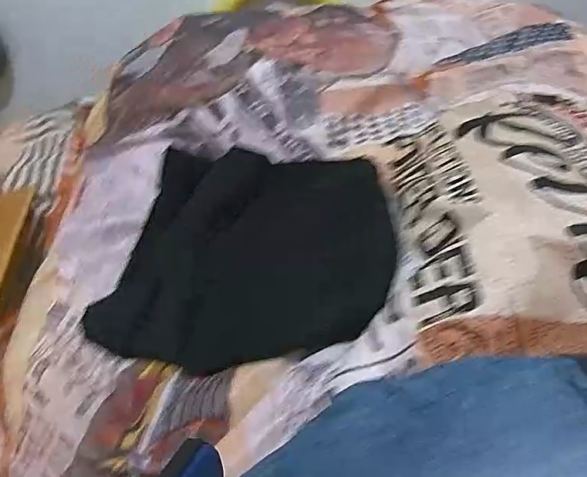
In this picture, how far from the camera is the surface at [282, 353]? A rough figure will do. Judging by eye, the surface at [282, 353] is 35 centimetres from the camera.
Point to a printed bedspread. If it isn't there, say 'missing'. [533, 183]
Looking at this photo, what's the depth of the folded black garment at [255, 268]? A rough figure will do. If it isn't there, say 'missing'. From the lens, the folded black garment at [255, 268] is about 41 centimetres away.
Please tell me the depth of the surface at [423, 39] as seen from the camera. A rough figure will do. The photo places the surface at [423, 39] at a depth of 60 centimetres.
